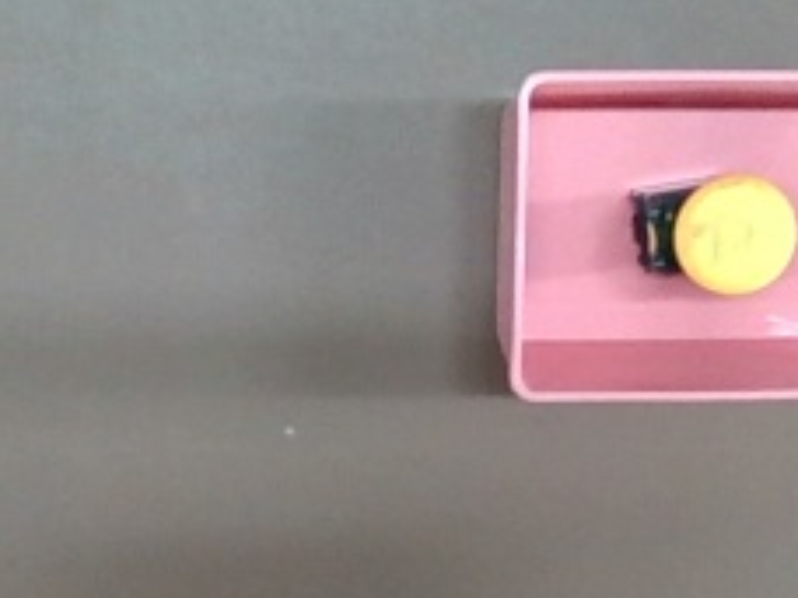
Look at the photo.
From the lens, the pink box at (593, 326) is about 21in away.
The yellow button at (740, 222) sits 17in from the camera.
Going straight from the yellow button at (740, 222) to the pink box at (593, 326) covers 4in.
